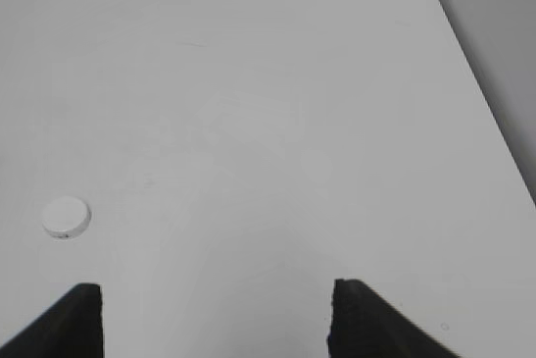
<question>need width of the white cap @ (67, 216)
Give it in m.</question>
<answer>0.040</answer>
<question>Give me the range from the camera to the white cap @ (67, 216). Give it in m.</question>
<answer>0.409</answer>
